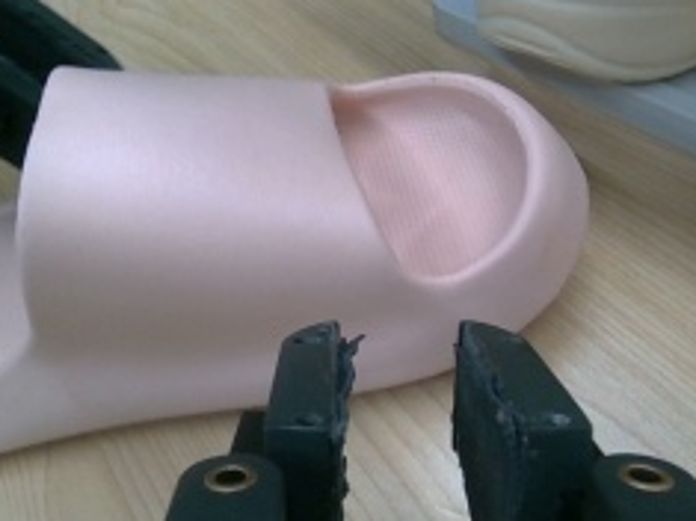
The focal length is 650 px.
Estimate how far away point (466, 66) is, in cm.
24.7
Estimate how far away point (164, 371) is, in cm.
17.4
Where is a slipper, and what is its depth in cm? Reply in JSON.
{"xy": [241, 208], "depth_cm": 15.3}
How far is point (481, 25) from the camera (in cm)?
21.7
